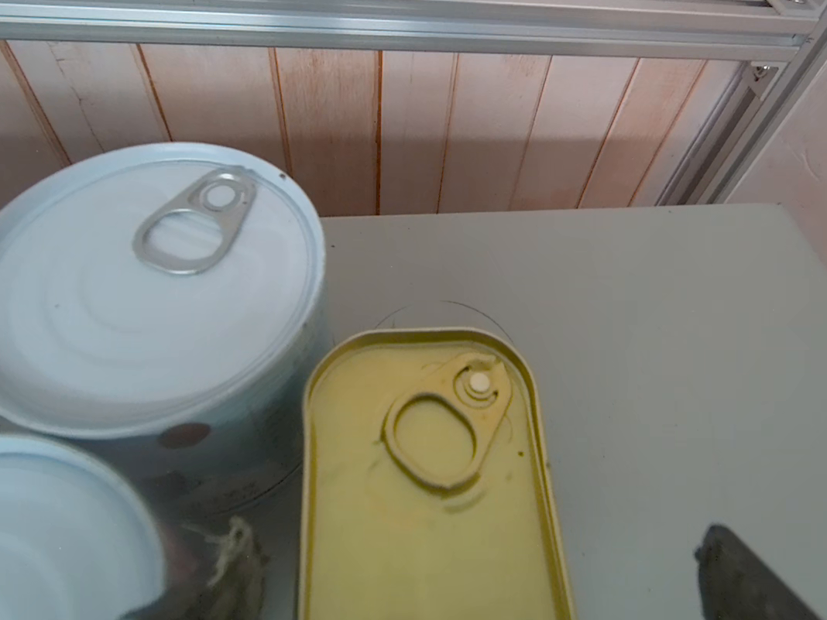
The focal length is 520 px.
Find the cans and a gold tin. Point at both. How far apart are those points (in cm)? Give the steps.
Cans: at (132, 295), depth ≈ 11.5 cm
Gold tin: at (429, 529), depth ≈ 10.9 cm
Offset across the image ≈ 8.0 cm
Depth offset = 11.5 - 10.9 = 0.6 cm
Distance = √(offset across the image² + depth offset²) = √(8.0² + 0.6²) = 8.0 cm
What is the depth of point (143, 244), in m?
0.123
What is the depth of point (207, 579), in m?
0.079
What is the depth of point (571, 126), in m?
0.414
